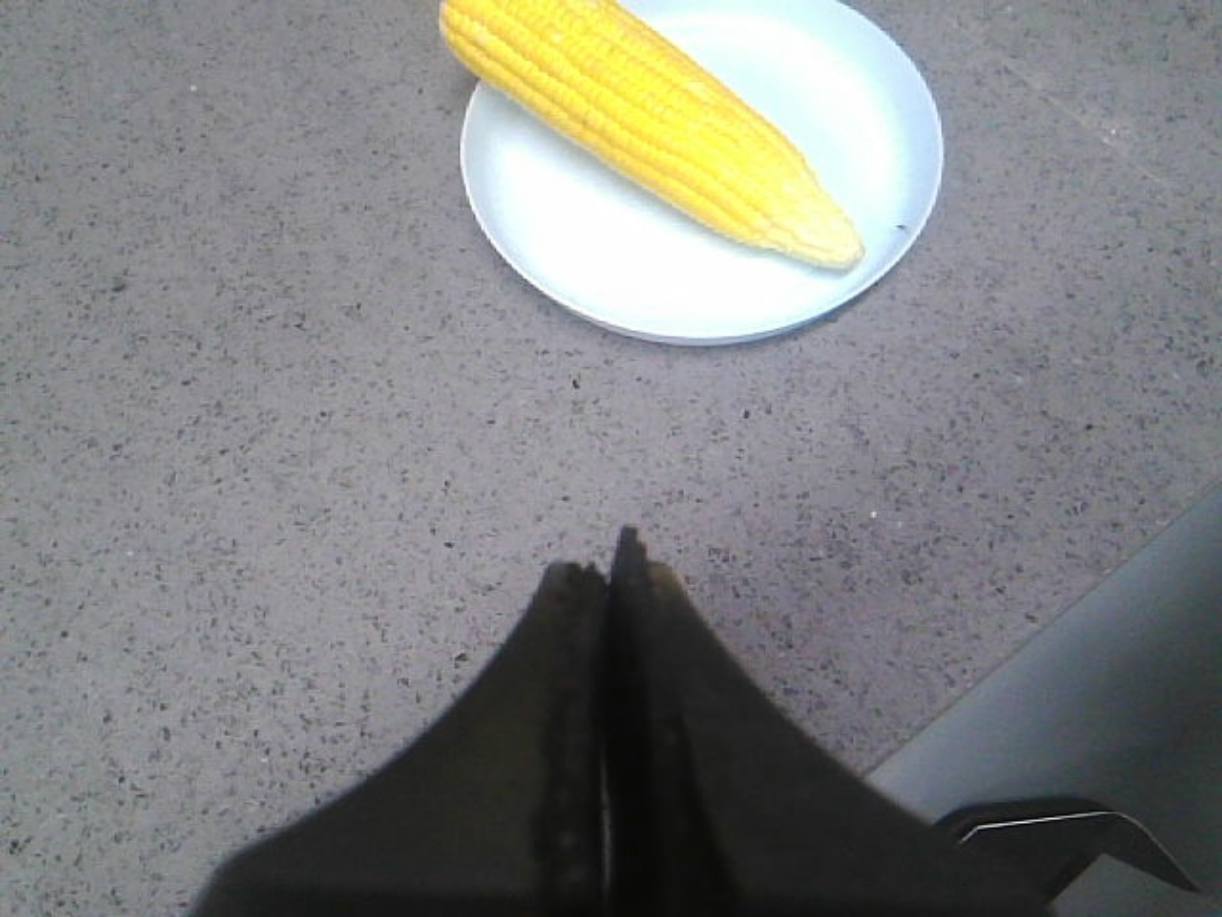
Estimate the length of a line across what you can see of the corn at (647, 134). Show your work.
Real size ≈ 4.6 cm
Edge pixels: (621, 173), (696, 65)
Size in the image = √((696 − 621)² + (173 − 65)²) = 131 px
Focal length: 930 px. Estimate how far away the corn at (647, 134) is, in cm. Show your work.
Depth = focal length × real size ÷ size in the image = 930 × 4.6 ÷ 131 = 32.7 cm
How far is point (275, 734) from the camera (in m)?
0.285
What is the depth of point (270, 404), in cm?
33.7
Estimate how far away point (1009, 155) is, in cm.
37.5
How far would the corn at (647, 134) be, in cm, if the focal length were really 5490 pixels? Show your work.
Depth = focal length × real size ÷ size in the image = 5490 × 4.6 ÷ 131 = 192.8 cm
